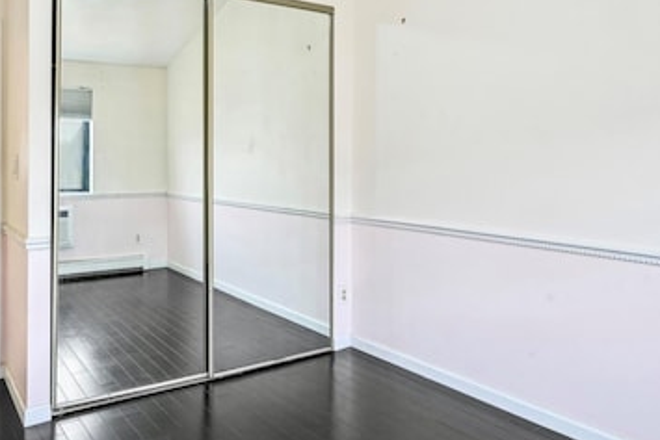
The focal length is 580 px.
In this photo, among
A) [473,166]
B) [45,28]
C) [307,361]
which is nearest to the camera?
[45,28]

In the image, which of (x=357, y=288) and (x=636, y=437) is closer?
(x=636, y=437)

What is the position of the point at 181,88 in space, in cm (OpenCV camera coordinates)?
(-91, -80, 335)

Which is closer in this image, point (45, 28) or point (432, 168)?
point (45, 28)

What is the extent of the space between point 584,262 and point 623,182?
412 mm

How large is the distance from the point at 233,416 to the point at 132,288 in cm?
113

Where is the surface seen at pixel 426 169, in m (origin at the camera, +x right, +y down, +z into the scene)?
(0.55, -0.31, 3.48)

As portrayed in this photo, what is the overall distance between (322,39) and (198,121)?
3.50ft

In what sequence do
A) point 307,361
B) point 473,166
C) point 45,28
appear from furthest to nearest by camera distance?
1. point 307,361
2. point 473,166
3. point 45,28

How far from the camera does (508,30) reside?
3025 millimetres

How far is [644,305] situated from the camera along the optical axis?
2698 mm

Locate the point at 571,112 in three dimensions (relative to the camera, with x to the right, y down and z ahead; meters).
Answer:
(1.12, -0.52, 2.84)

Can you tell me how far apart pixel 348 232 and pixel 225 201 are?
0.93 meters

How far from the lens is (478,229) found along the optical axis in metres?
3.25

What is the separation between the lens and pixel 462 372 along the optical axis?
11.2 feet

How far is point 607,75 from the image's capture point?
2706 millimetres

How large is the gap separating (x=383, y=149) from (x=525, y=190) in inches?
38.4

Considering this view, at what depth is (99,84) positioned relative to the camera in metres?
3.05

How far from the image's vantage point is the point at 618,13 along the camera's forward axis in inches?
104

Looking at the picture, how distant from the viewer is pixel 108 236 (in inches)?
132

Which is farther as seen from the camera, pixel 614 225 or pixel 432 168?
pixel 432 168

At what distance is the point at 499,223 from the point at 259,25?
1.84 m

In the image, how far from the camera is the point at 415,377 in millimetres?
3612
